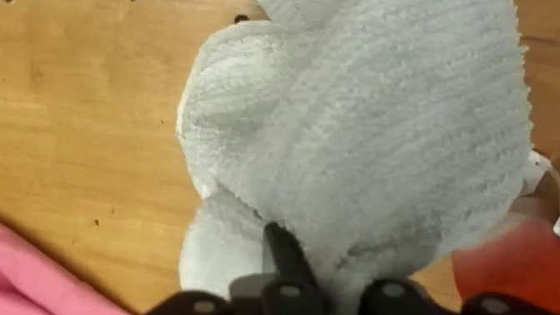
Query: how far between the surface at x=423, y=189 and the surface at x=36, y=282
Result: 37 centimetres or so.
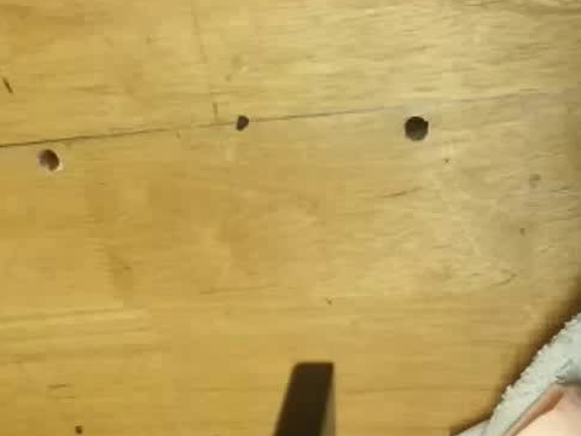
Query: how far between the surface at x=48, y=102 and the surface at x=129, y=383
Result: 13 centimetres or so.
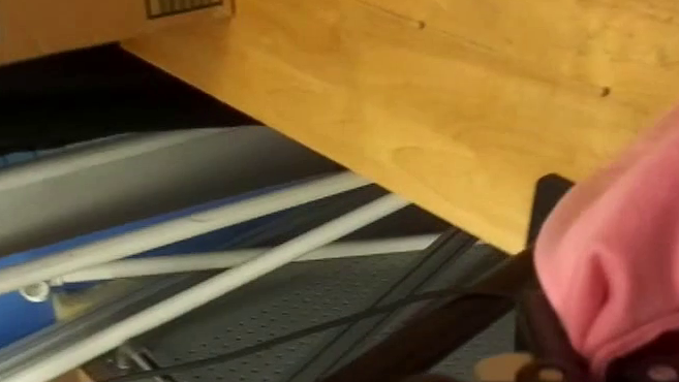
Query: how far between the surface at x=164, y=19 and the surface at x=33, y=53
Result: 12 centimetres or so.
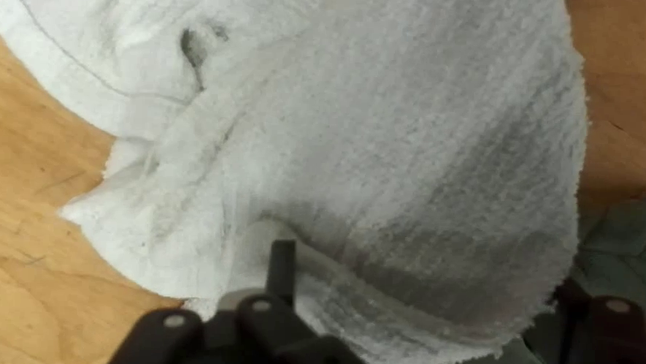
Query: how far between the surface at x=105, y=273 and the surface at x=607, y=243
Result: 21 centimetres or so.
